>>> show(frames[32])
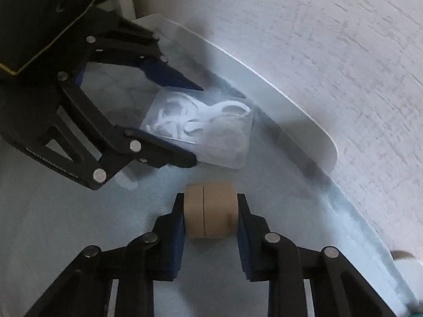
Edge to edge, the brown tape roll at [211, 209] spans 0.030 m.
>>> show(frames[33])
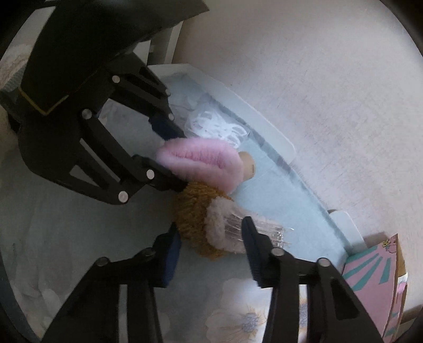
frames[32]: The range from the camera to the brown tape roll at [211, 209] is 0.105 m.
